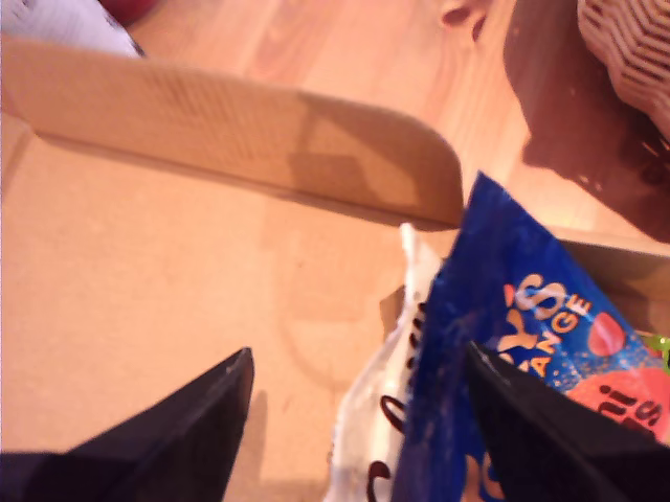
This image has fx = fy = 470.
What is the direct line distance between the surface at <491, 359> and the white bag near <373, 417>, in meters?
0.036 m
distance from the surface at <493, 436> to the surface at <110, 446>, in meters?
0.082 m
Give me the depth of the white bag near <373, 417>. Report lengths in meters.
0.130 m
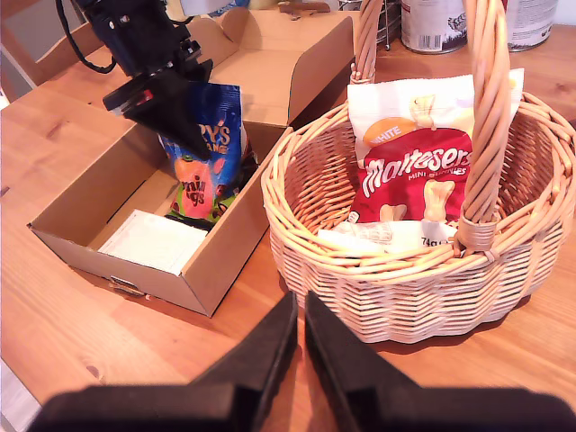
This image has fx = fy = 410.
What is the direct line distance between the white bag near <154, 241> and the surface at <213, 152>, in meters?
0.124 m
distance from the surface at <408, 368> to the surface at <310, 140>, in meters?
0.194 m
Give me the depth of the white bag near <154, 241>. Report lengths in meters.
0.447 m
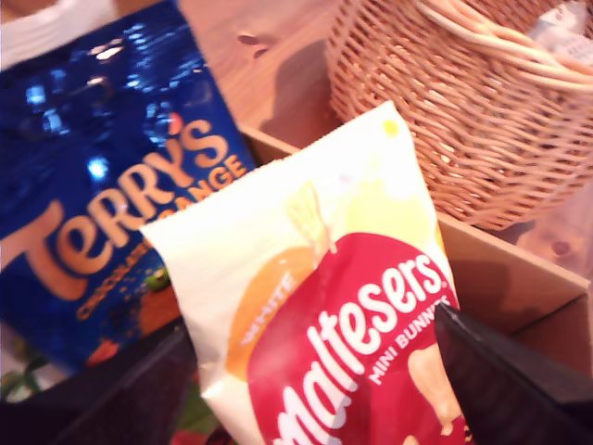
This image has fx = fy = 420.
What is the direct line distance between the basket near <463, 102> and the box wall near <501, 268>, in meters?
0.080 m
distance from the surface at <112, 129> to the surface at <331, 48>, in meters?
0.174 m
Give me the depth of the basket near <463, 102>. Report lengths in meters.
0.201 m
